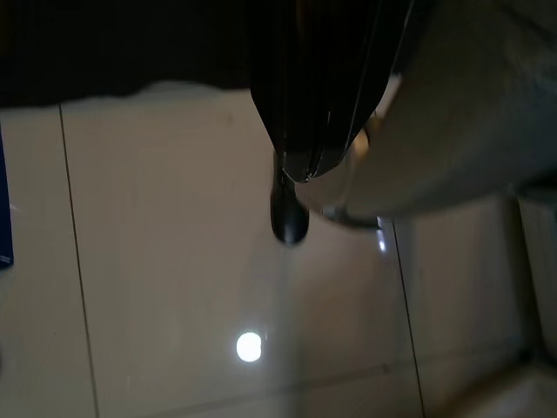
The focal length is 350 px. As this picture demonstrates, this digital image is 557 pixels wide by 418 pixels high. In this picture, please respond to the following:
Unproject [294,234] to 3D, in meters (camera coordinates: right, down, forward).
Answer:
(0.028, 0.036, 0.628)

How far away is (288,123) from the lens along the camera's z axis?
0.247 feet

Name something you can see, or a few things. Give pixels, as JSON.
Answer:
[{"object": "pale floor tiles", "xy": [174, 262]}]

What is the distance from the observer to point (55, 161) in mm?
594

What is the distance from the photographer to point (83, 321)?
584 millimetres

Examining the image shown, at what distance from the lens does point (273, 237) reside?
2.059ft

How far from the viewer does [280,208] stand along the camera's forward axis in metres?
0.620

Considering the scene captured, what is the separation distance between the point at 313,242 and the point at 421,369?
337 millimetres

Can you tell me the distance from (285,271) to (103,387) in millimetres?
368

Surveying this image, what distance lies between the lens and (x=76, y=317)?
582 millimetres

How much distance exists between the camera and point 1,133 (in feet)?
1.918

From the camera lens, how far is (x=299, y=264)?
0.631 meters

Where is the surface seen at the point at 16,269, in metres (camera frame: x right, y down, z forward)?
(-0.443, 0.092, 0.575)
